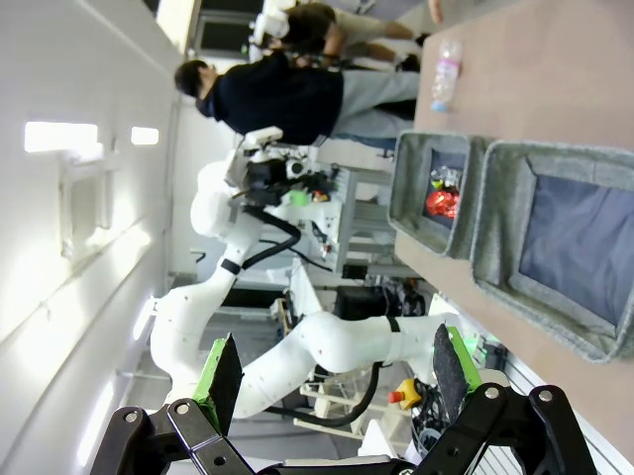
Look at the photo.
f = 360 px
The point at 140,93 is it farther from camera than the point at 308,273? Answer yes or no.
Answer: yes
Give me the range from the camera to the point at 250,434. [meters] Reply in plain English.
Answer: About 3.42 metres from the camera.
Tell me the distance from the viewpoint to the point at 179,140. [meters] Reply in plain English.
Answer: I'd say 5.61 metres.
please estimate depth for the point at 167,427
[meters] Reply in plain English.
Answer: The point at 167,427 sits about 0.10 metres away.
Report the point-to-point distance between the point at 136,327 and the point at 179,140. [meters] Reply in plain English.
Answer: About 3.21 metres.
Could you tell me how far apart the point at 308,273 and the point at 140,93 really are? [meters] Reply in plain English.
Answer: I get 2.94 metres.
